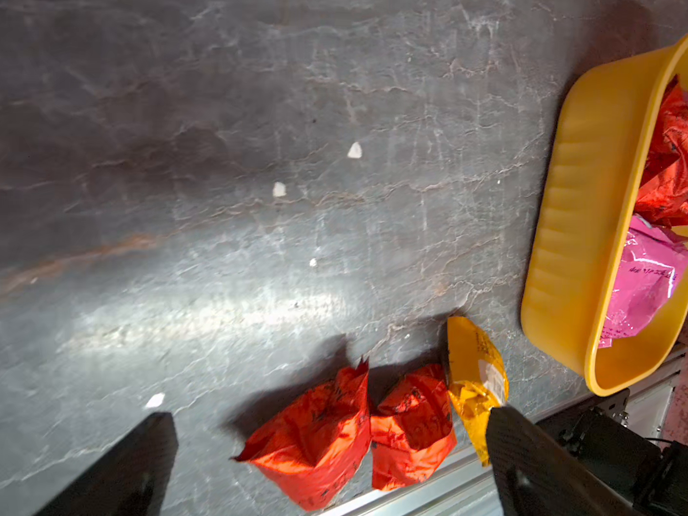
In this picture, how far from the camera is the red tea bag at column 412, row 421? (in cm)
The red tea bag at column 412, row 421 lies at roughly 21.0 cm from the camera.
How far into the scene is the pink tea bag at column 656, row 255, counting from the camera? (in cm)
In camera coordinates, the pink tea bag at column 656, row 255 has a depth of 21.5 cm.
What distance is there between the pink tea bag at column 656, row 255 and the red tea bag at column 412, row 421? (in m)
The direct distance between the pink tea bag at column 656, row 255 and the red tea bag at column 412, row 421 works out to 0.190 m.
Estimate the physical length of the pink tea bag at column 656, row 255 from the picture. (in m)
The object referred to as the pink tea bag at column 656, row 255 is roughly 0.079 m long.
